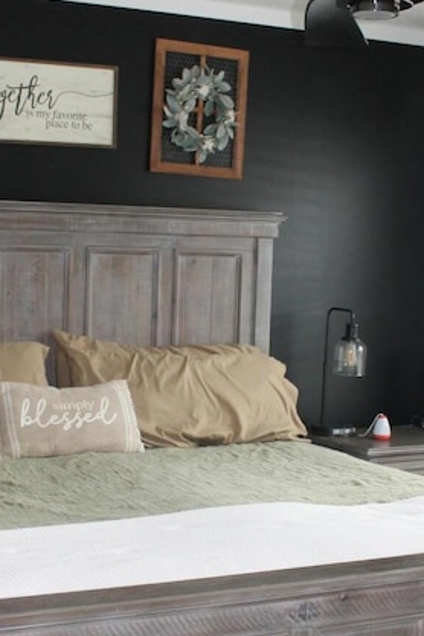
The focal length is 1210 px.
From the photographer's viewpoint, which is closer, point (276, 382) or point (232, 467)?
point (232, 467)

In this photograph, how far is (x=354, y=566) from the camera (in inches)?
106

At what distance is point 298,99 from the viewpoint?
17.1 feet

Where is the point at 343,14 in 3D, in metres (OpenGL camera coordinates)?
(0.30, 0.69, -2.82)

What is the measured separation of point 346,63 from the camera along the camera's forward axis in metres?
5.33

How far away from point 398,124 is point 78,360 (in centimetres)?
196

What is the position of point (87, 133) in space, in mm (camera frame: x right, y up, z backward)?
(-487, 720, -4780)

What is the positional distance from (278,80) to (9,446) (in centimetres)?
210

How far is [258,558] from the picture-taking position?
8.95 feet

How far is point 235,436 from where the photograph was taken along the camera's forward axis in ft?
14.6

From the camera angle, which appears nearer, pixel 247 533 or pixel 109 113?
pixel 247 533

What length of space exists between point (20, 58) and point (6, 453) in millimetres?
1582

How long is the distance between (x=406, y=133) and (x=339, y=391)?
1196 mm

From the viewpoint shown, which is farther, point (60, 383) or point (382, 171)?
point (382, 171)

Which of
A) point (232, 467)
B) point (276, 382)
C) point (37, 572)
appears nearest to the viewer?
point (37, 572)

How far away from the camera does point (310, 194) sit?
529 cm

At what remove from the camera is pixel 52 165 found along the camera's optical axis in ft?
15.6

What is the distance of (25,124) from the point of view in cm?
466

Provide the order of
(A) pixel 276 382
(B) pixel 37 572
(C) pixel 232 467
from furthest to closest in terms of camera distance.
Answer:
1. (A) pixel 276 382
2. (C) pixel 232 467
3. (B) pixel 37 572

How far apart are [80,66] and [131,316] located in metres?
0.99

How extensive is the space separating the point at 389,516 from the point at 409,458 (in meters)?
1.80

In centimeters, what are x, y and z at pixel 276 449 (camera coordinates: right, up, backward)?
(23, -48, -435)

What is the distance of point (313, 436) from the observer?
196 inches
